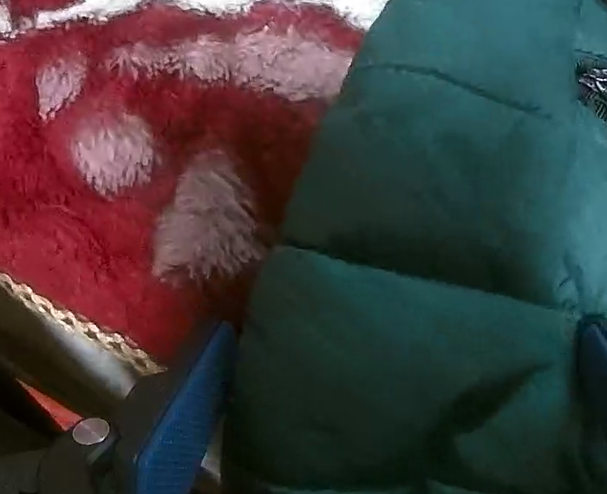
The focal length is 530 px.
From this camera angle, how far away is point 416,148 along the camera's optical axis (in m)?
0.10

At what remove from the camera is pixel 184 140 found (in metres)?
0.12

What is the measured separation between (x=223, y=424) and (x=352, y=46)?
0.09 meters

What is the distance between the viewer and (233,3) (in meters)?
0.13

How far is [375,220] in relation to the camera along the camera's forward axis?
0.10 meters

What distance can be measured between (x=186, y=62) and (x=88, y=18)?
3.5 cm

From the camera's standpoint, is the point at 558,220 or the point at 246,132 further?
the point at 246,132

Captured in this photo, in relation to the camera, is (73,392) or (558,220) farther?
(73,392)

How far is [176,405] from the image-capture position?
0.09 meters

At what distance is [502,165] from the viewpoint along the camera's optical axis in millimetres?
100

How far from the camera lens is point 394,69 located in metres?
0.10

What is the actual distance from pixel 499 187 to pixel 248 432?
0.07 metres

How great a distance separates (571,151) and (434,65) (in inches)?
1.38

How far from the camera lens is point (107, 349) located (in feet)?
0.38

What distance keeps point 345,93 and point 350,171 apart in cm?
1.7

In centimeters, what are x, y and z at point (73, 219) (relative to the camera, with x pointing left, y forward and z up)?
(5.6, 12.2, 0.6)

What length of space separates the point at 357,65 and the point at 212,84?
0.04 m

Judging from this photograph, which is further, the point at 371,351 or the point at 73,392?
the point at 73,392

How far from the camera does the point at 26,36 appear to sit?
0.417 ft

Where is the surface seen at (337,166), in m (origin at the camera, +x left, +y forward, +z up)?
(-0.006, 0.099, 0.015)

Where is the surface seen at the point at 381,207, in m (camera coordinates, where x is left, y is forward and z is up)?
(-0.014, 0.097, 0.007)
